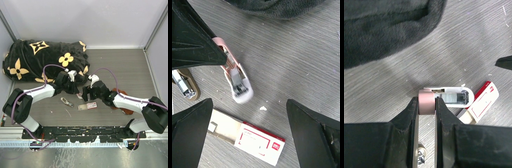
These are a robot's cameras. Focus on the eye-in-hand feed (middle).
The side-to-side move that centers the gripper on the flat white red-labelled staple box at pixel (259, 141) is 15 mm to the right.
